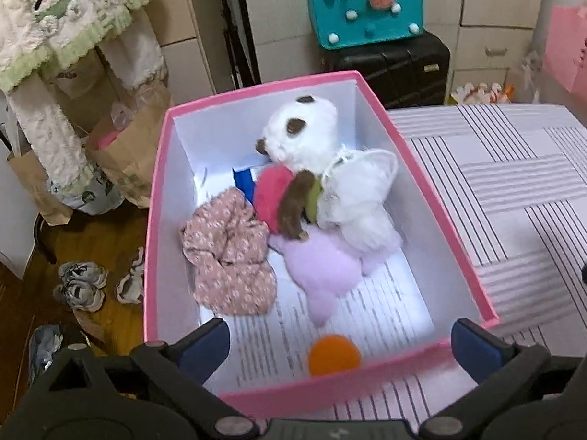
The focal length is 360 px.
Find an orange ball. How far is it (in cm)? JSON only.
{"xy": [334, 356], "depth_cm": 27.2}
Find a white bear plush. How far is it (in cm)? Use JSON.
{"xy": [304, 130], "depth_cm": 30.5}
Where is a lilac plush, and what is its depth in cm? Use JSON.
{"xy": [323, 274], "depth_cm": 29.7}
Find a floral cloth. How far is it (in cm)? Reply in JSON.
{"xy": [232, 255], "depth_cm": 30.8}
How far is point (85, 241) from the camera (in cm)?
118.9
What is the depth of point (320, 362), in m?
0.271
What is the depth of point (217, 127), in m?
0.354
